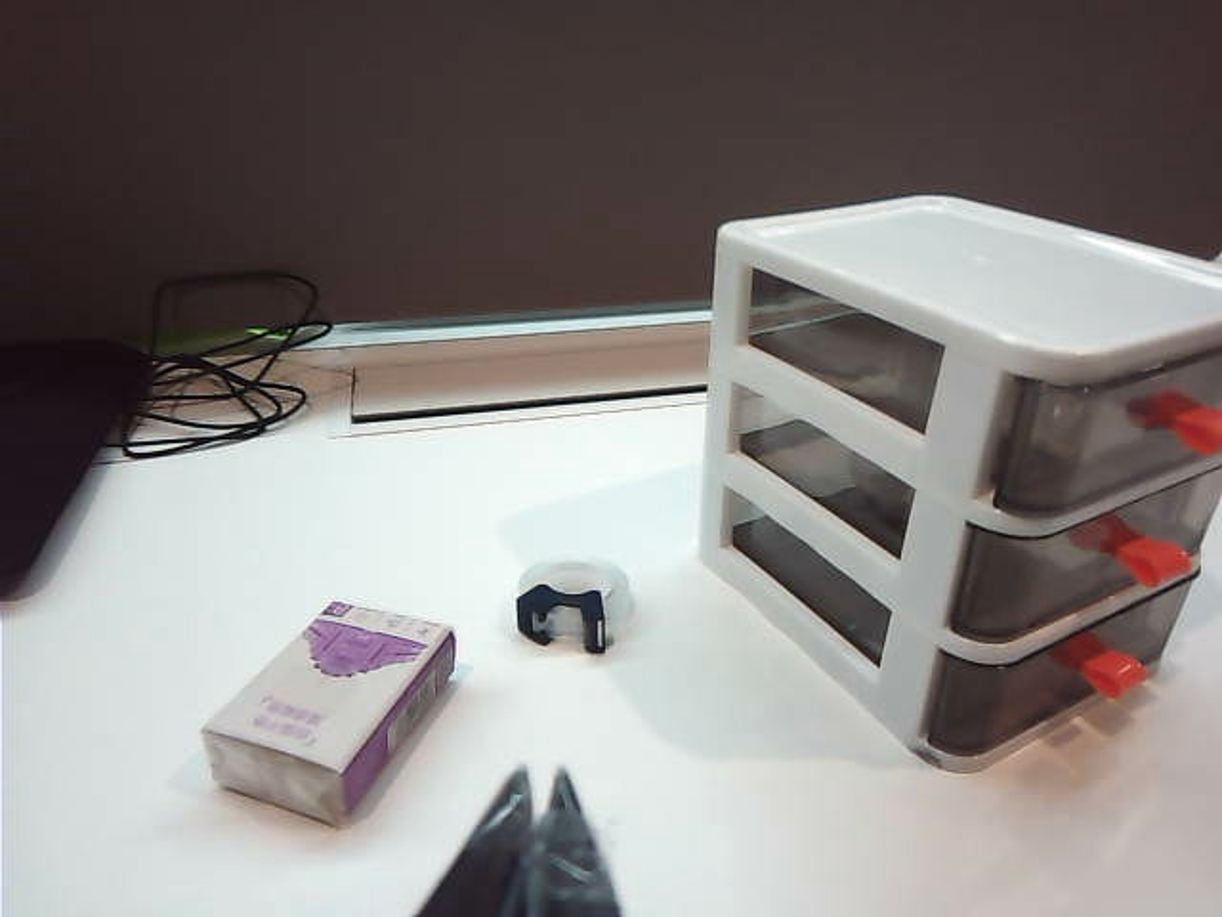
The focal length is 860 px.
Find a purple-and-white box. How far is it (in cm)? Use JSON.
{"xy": [337, 707], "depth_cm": 29.2}
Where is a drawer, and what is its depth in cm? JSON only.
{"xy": [955, 459], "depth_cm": 26.6}
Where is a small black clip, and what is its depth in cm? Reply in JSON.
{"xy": [564, 608], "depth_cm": 35.9}
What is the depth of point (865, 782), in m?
0.30
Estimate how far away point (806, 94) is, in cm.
62.8
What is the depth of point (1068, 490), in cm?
26.0
